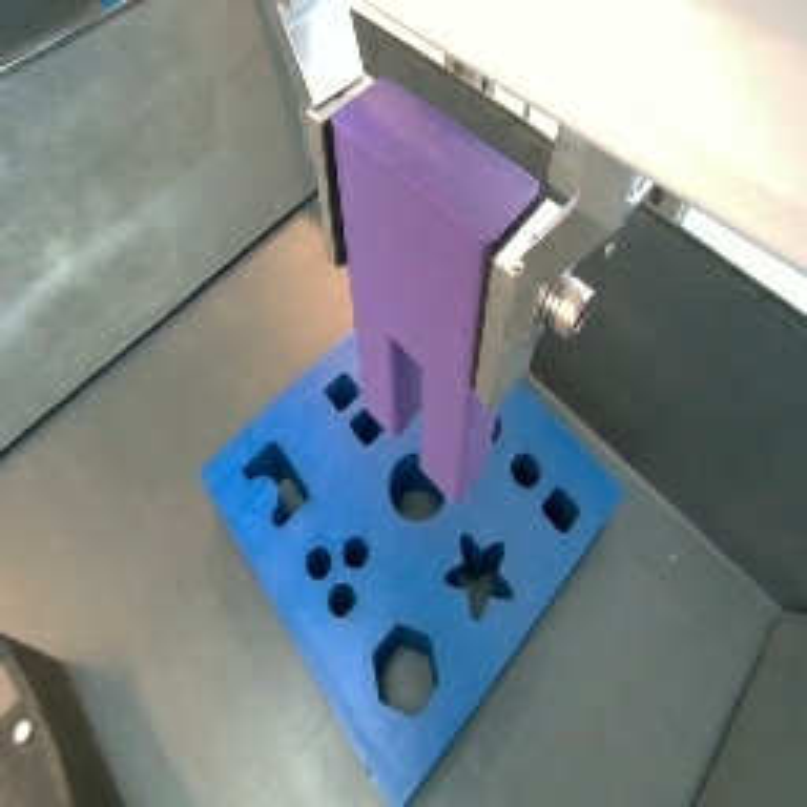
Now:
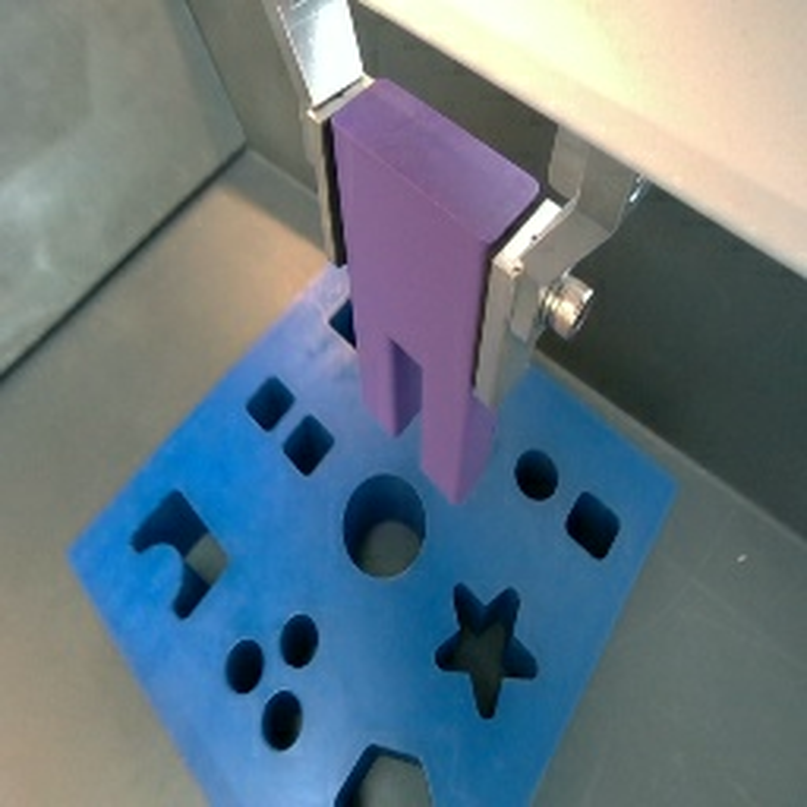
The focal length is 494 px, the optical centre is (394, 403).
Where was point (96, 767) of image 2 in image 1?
[206, 621]
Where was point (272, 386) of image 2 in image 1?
[344, 379]
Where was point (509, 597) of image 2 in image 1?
[497, 548]
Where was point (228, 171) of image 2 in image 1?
[309, 204]
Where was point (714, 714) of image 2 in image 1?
[636, 656]
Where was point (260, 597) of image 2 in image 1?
[330, 521]
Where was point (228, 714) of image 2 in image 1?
[307, 591]
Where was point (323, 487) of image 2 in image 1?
[376, 455]
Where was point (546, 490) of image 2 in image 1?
[531, 481]
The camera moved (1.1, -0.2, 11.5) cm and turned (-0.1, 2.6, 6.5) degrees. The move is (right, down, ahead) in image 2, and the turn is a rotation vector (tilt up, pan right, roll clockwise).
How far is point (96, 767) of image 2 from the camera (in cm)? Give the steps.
In image 1: (206, 621)
Lens distortion: small, but non-square pixels can throw off triangulation
Depth: about 25.9 cm
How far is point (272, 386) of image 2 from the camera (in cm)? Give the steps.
In image 1: (344, 379)
Lens distortion: small
Without the rotation = (344, 379) rotated by (0.1, -2.6, -6.5) degrees = (319, 385)
Parallax in x = 319 - 272 = 47 px
Pixels from centre = 319 - 394 = -75 px
Depth = (focal length * move right - pixels from centre * move ahead) / parallax = (494 * 1.1 - (-75) * 11.5) / 47 = (543.4 - (-862.5)) / 47 = 1405.9 / 47 = 29.9 cm
